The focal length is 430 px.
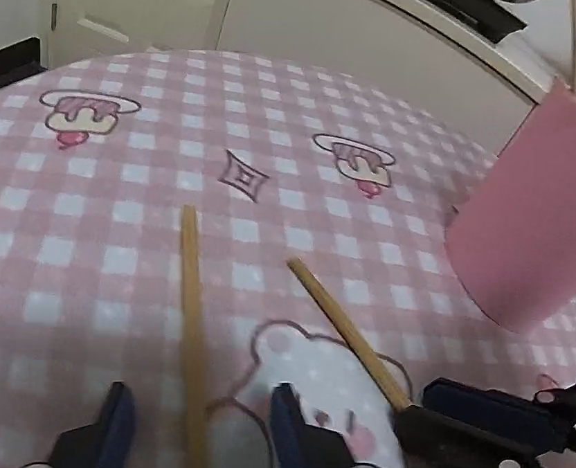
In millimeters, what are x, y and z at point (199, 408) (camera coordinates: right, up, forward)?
(-26, -52, 119)

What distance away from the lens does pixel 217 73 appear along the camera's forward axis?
25.8 centimetres

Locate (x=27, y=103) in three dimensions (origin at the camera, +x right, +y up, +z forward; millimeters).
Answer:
(-128, 72, 184)

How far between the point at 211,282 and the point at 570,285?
0.547ft

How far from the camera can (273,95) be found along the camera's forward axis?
0.855 feet

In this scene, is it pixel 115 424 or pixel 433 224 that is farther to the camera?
pixel 433 224

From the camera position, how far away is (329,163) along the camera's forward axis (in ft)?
0.750

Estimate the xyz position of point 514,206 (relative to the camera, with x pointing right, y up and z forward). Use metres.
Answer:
(0.106, 0.015, 0.179)

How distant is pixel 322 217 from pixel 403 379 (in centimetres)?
8.0

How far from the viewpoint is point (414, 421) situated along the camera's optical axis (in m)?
0.131

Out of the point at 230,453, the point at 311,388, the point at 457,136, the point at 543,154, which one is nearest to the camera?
the point at 230,453

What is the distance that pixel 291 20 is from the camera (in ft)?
1.545

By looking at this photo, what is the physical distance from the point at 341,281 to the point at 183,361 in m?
0.076

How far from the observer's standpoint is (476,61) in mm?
404

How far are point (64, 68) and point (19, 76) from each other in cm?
143.8

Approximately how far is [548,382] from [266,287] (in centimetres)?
16.4

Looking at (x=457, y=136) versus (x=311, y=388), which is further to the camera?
(x=457, y=136)

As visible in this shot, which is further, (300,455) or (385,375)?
(385,375)

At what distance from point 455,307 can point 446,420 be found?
3.10 inches

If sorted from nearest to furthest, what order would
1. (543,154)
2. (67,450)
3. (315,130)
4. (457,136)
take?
(67,450) → (543,154) → (315,130) → (457,136)

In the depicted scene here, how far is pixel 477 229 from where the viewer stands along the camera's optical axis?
0.201 m

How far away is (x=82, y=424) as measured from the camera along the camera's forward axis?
0.102m

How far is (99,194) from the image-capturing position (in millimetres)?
160
